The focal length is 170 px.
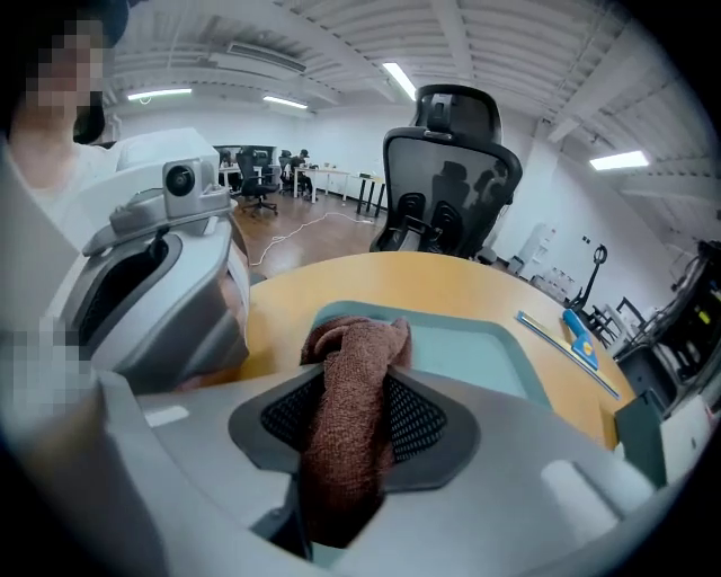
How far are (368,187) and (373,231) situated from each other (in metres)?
1.662

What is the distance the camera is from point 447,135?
38.9 centimetres

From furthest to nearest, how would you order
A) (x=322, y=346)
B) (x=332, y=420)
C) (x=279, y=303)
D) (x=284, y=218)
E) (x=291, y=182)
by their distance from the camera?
1. (x=291, y=182)
2. (x=284, y=218)
3. (x=279, y=303)
4. (x=322, y=346)
5. (x=332, y=420)

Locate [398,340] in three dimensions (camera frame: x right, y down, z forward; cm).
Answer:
(2.8, 4.0, 11.2)

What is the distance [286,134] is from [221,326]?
5.931 meters

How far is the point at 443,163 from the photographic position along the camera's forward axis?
0.480m

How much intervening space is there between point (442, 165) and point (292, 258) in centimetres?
162.7

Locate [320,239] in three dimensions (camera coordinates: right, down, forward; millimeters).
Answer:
(-488, -581, 2227)

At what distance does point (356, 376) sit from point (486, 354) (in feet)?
0.560

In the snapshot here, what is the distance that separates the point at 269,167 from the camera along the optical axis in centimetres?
356.8

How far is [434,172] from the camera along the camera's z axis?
0.527 metres

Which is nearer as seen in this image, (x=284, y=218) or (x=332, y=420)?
(x=332, y=420)

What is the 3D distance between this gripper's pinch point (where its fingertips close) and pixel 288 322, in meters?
0.078

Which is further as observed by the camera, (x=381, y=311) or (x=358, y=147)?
(x=358, y=147)

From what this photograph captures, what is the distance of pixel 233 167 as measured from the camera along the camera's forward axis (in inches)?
98.81

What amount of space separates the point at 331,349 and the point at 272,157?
557.7cm

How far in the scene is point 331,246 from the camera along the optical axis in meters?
2.127

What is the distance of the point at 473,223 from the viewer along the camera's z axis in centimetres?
51.8

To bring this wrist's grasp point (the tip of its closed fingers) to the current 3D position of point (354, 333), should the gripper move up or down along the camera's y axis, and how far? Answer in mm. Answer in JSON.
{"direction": "up", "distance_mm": 23}

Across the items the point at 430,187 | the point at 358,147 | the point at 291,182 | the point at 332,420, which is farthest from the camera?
the point at 291,182

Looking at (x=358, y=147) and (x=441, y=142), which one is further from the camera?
(x=358, y=147)

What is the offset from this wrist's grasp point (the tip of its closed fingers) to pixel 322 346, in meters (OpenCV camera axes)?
(-0.017, -0.008, 0.009)

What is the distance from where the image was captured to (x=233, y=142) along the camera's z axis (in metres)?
3.009

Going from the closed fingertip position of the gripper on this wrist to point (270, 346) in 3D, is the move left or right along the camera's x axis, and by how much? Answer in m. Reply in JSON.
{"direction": "left", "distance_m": 0.067}

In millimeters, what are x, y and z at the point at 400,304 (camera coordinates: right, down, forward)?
(54, 27, 205)

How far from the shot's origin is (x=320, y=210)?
3261mm

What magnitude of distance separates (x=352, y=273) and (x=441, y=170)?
0.554 m
